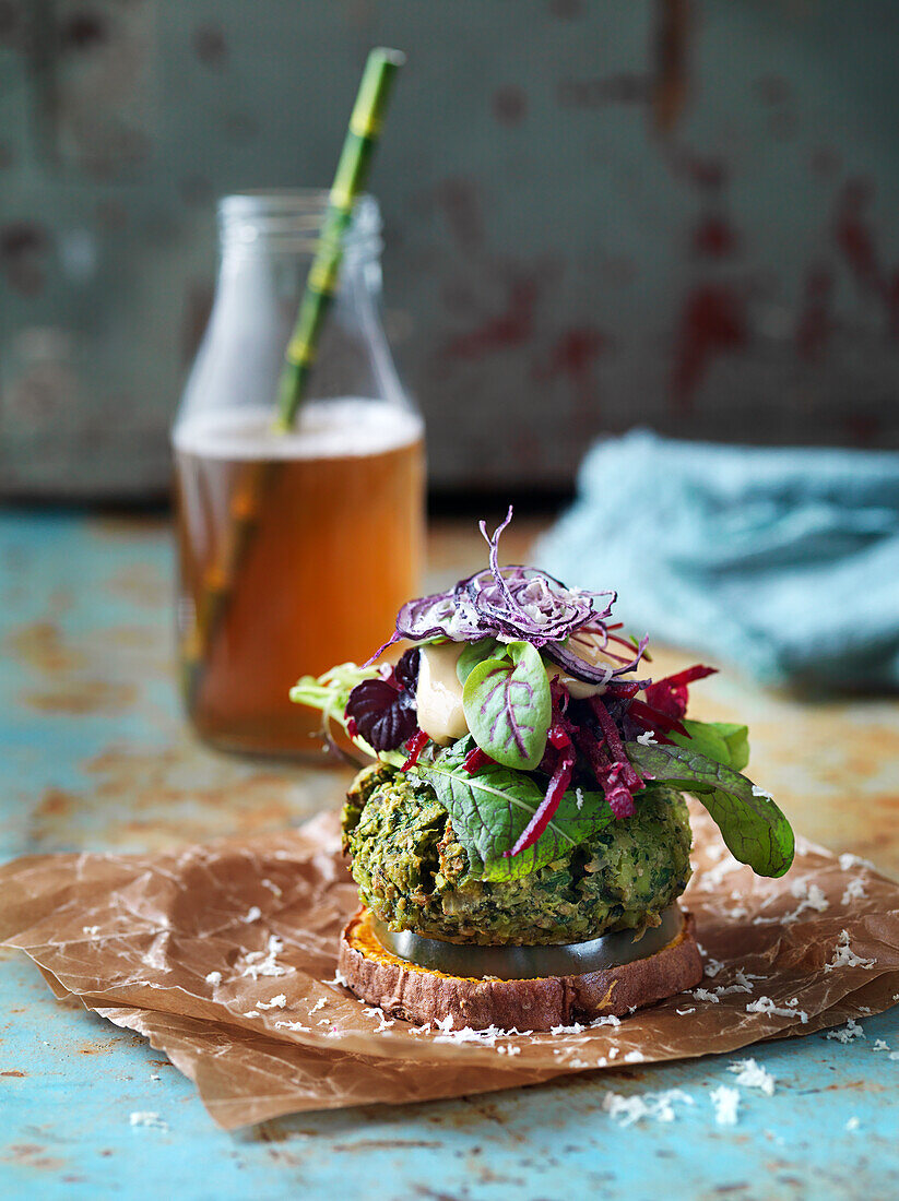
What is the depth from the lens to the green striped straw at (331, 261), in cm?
62.2
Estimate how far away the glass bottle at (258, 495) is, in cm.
63.3
